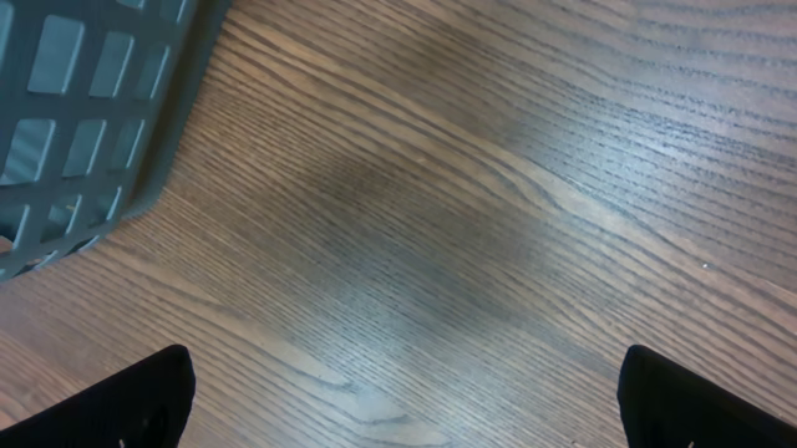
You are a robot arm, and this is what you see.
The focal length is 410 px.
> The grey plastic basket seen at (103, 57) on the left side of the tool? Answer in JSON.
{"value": true}
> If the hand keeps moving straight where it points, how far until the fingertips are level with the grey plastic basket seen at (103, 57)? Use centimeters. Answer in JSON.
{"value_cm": 10}
